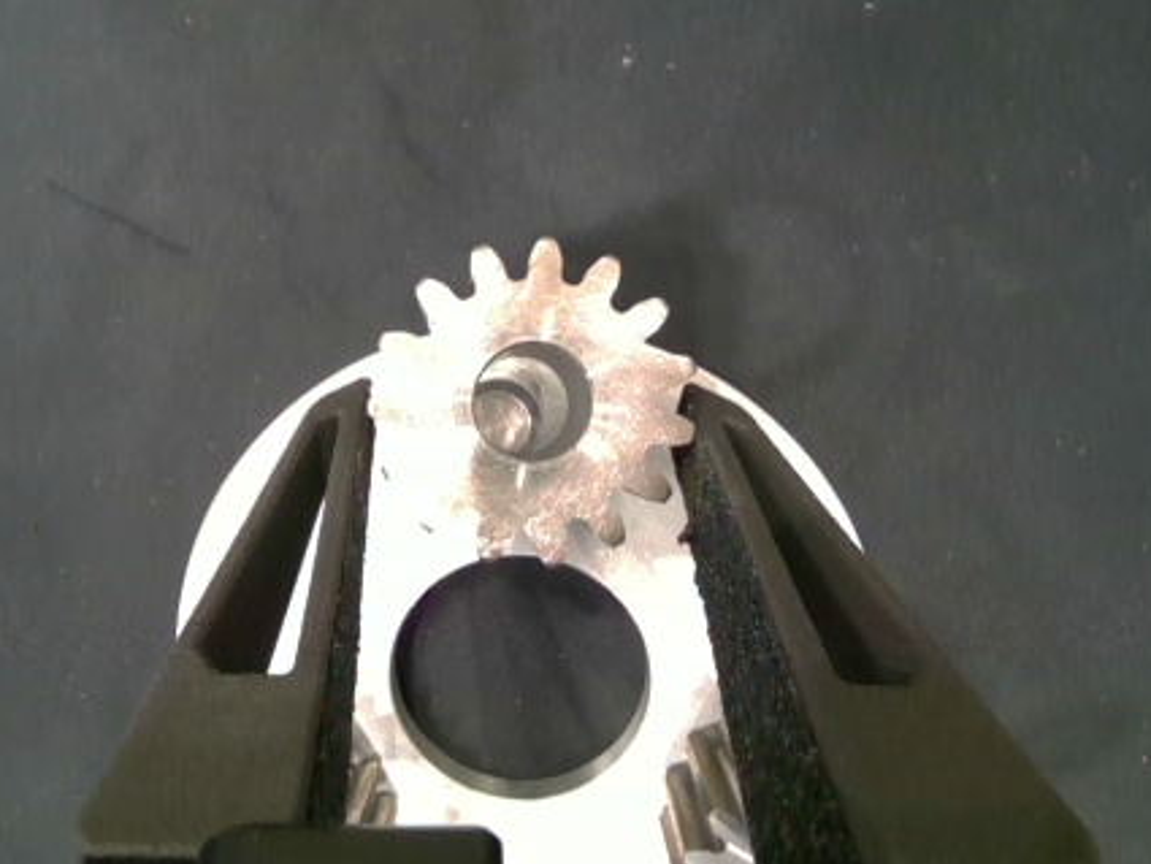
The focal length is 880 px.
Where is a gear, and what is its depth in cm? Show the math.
Position in the image: (537, 388)
Edges: (431, 280), (637, 495)
Apparent size = sqrt((637 - 431)**2 + (495 - 280)**2) = 298 px
Actual size ~ 4.0 cm
Distance from the camera = focal length * actual size / apparent size = 880 * 4.0 / 298 = 11.8 cm
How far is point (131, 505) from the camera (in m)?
0.18
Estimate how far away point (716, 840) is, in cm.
14.1
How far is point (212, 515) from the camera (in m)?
0.17
